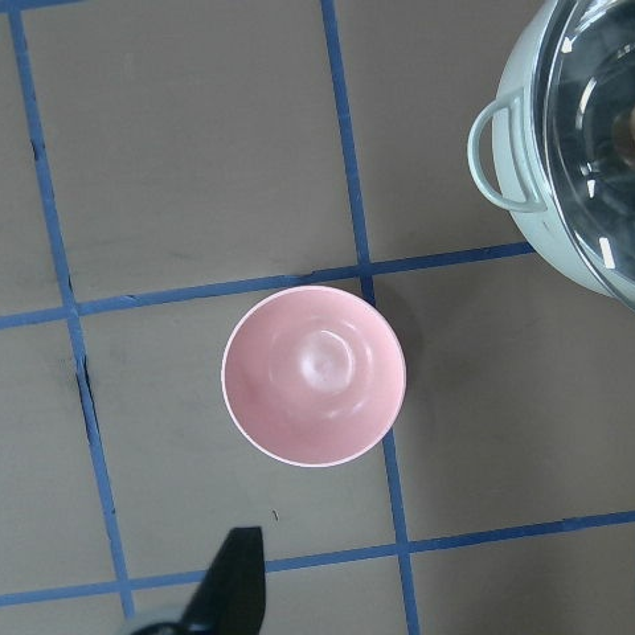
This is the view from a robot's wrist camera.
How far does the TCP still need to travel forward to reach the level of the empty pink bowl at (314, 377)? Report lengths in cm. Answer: 33.4cm
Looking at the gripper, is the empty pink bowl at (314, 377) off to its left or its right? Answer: left
